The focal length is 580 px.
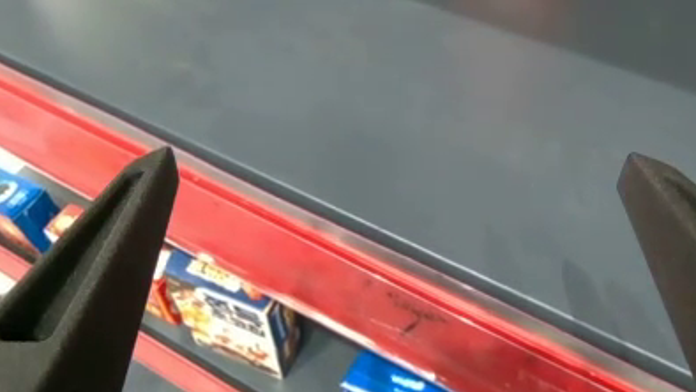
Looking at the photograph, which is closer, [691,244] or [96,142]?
[691,244]

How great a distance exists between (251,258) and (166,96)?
0.237 ft

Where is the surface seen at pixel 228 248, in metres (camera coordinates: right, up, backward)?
(-0.048, -0.021, -0.234)

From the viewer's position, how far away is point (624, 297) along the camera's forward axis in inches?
6.86

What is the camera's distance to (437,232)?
0.189m

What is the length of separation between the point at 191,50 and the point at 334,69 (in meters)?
0.062

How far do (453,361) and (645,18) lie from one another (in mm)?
171

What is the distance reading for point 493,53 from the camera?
23.5 cm

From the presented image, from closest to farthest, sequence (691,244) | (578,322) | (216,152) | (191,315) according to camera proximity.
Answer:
(691,244) < (578,322) < (216,152) < (191,315)

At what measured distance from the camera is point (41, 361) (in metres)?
0.073

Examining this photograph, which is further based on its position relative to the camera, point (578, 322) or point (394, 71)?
point (394, 71)

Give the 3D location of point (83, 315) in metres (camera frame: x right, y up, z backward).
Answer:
(-0.037, -0.017, -0.081)

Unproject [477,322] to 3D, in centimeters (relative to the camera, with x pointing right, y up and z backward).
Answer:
(4.1, -4.0, -18.1)

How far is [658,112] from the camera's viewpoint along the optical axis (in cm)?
21.5

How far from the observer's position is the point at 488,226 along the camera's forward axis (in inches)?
7.46

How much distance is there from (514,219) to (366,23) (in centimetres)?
11.1

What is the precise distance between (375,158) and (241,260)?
7.1 cm

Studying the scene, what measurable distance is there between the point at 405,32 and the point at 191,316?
34.8 cm

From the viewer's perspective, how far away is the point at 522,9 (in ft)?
0.822

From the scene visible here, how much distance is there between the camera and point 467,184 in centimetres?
19.9

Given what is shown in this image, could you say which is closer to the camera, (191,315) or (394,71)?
(394,71)

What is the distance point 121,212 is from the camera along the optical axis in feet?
0.324

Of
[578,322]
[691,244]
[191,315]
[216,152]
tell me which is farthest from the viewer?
[191,315]
